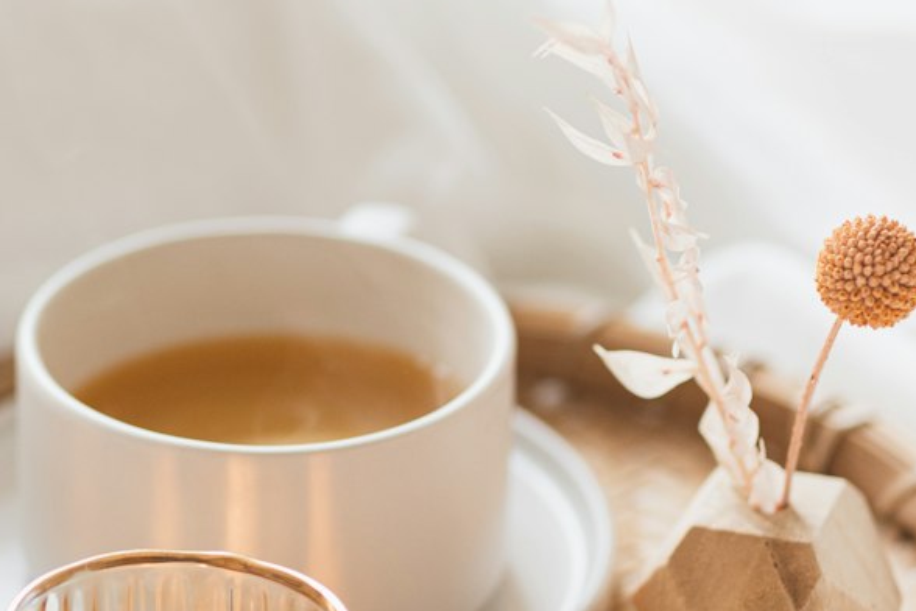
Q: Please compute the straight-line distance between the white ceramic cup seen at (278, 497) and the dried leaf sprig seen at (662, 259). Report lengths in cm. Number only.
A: 9.8
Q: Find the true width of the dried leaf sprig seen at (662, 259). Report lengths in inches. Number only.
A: 1.2
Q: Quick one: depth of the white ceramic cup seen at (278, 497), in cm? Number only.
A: 71.3
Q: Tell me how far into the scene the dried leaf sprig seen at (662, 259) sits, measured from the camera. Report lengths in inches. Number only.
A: 27.9
